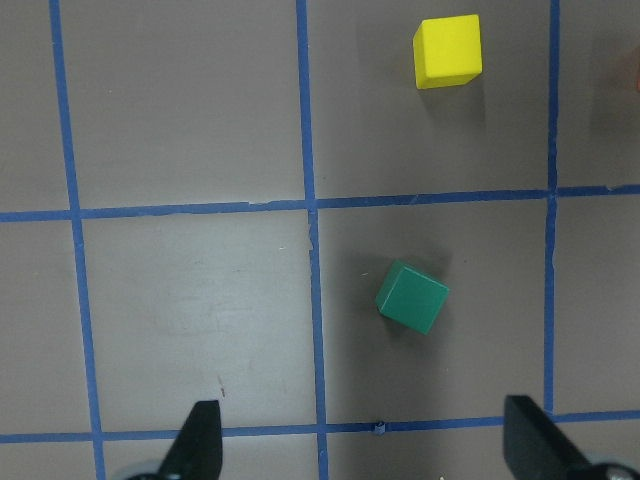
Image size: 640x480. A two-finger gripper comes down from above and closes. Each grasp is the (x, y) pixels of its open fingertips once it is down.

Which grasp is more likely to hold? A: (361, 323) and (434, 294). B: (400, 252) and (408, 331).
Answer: B

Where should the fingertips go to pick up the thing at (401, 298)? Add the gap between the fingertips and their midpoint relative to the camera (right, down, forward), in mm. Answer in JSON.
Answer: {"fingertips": [[371, 304], [446, 277]], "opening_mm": 80, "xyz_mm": [81, 52, 468]}

